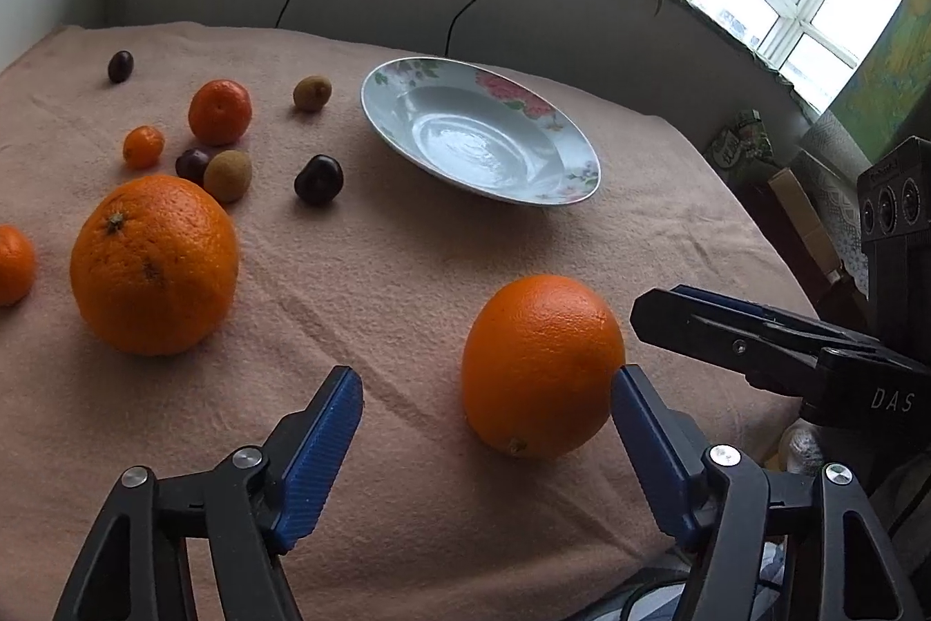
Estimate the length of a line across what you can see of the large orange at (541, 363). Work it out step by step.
True size ≈ 6.9 cm
Endpoints: (515, 455), (566, 277)
Size in pixels = √((566 − 515)² + (455 − 277)²) = 185 px
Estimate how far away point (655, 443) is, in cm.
8.0
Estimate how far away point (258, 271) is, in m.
0.173
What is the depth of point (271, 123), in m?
0.244
